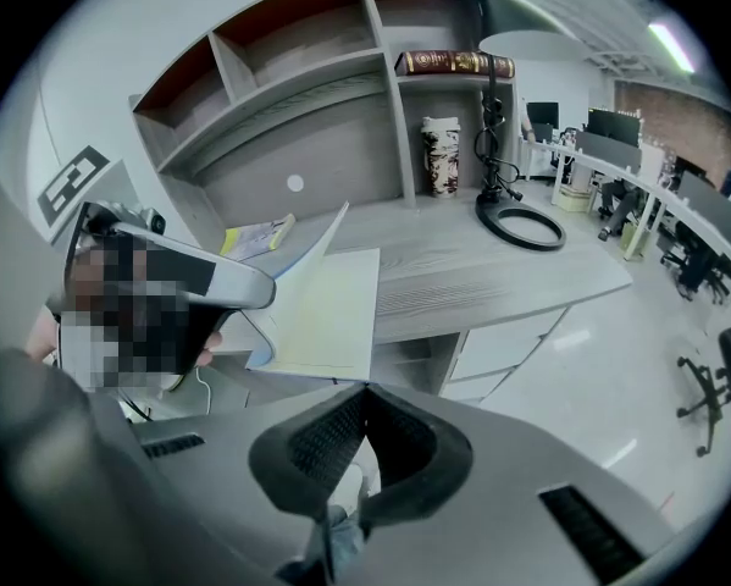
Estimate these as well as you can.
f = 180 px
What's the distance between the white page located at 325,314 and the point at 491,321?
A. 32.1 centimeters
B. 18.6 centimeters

B. 18.6 centimeters

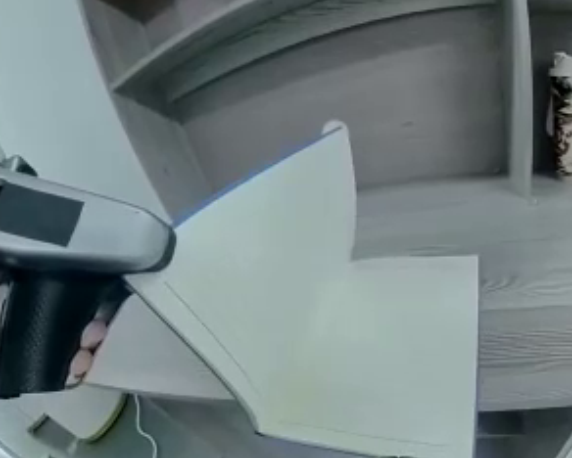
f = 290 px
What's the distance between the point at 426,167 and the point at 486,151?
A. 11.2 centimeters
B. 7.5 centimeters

A. 11.2 centimeters

